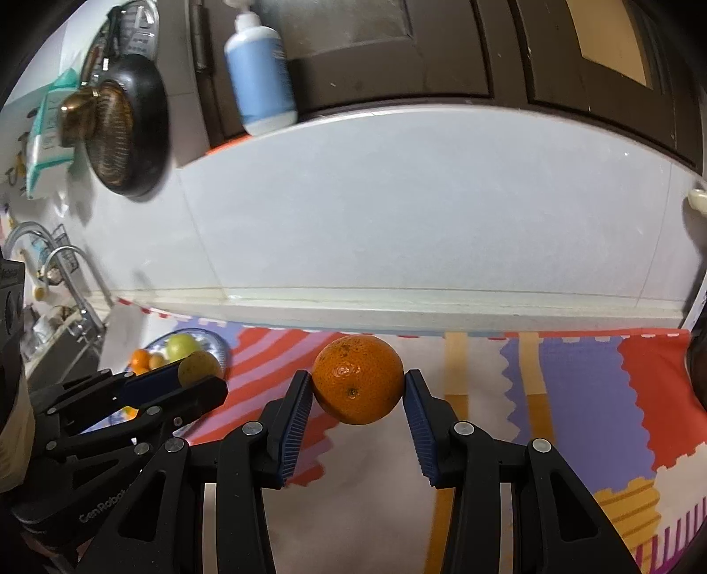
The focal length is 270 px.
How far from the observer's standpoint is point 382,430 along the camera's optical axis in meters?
0.230

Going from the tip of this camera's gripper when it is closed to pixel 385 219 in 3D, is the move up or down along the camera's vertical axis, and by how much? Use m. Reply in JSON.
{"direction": "up", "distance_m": 0.117}

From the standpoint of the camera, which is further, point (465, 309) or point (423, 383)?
point (465, 309)

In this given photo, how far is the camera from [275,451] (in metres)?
0.070

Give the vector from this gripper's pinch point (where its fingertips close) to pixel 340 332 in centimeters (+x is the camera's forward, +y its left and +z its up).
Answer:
(20.0, 2.2, 0.2)

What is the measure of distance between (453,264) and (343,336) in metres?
0.151

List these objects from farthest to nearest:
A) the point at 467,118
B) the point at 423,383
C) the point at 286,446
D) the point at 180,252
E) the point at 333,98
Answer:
the point at 180,252 > the point at 333,98 > the point at 467,118 > the point at 423,383 > the point at 286,446

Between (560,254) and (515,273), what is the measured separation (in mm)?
55

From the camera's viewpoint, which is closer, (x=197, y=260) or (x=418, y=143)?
(x=418, y=143)

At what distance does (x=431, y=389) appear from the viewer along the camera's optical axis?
10.09 inches

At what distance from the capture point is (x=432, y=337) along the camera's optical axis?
0.975 ft

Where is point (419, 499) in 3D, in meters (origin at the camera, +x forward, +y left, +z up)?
(0.172, -0.049, -0.155)

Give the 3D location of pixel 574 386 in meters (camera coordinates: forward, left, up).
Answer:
(0.211, -0.230, -0.087)

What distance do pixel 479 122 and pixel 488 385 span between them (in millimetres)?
247

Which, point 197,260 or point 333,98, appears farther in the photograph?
point 197,260

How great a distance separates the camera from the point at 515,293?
26.3 cm

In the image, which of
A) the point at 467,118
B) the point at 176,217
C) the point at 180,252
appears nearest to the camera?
the point at 467,118

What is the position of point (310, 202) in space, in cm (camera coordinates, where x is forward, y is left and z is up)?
(25.8, 4.7, 10.2)

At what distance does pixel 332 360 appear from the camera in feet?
0.362

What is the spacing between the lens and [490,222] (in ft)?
0.740

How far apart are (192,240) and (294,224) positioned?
0.170 m

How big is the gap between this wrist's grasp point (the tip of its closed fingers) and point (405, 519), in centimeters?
13.8

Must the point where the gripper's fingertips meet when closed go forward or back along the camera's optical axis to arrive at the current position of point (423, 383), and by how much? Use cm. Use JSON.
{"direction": "back", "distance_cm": 2.4}

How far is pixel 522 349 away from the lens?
262 millimetres

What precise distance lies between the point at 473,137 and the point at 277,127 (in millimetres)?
190

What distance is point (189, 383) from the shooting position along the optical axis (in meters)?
0.129

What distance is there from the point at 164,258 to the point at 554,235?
535 millimetres
